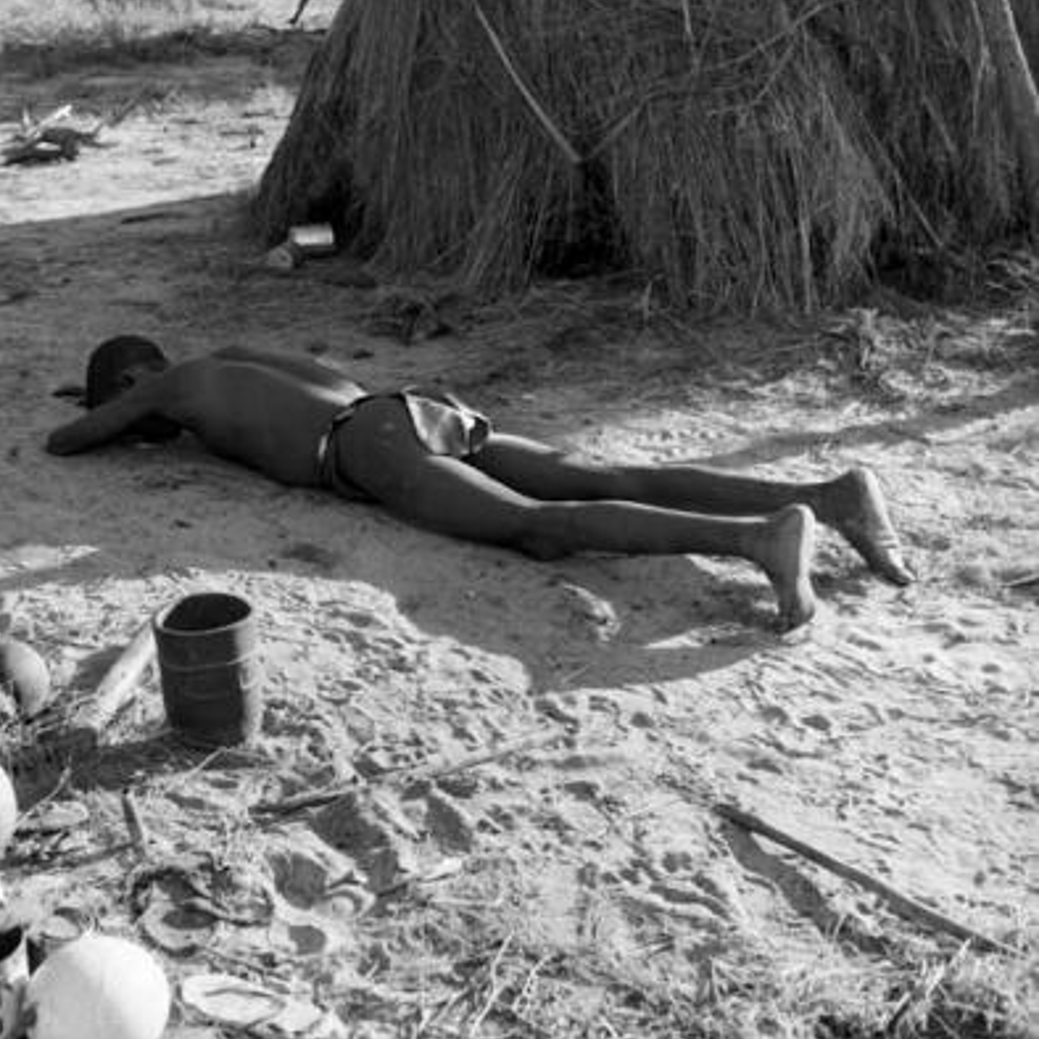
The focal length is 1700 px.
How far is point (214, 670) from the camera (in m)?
3.139
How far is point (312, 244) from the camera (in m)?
6.840
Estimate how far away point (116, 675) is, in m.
3.342
